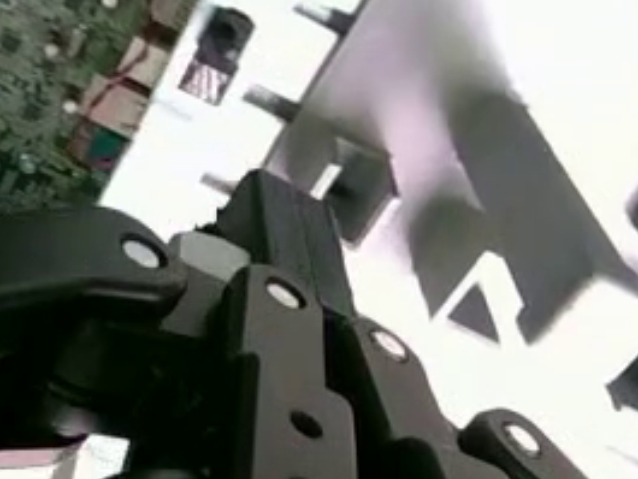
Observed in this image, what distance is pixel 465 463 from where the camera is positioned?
0.347 ft

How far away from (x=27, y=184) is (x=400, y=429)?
0.288 metres

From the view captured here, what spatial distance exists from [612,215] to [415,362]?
0.967 ft

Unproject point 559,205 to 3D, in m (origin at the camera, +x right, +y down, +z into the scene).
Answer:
(0.073, -0.010, 0.304)

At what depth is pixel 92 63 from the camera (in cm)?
34.5

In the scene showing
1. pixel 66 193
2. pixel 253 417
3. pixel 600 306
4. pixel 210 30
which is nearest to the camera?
pixel 253 417

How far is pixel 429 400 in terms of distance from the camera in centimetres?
12.4

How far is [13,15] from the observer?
33.5cm

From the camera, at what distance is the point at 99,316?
10.8 centimetres

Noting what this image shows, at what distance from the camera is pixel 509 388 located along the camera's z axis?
1.490ft

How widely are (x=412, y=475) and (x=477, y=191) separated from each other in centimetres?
26.2

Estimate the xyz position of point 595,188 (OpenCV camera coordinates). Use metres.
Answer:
(0.110, -0.020, 0.400)

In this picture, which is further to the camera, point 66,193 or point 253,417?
point 66,193

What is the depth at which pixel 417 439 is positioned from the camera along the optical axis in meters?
0.109

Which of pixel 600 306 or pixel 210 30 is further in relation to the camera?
pixel 600 306

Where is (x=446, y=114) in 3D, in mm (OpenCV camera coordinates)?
(48, -48, 379)

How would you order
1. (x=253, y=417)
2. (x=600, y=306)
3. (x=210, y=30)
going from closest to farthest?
(x=253, y=417), (x=210, y=30), (x=600, y=306)

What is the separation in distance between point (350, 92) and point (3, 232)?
277 millimetres

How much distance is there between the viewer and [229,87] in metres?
0.198

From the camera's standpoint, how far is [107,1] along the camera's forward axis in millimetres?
324

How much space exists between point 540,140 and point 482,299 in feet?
0.297
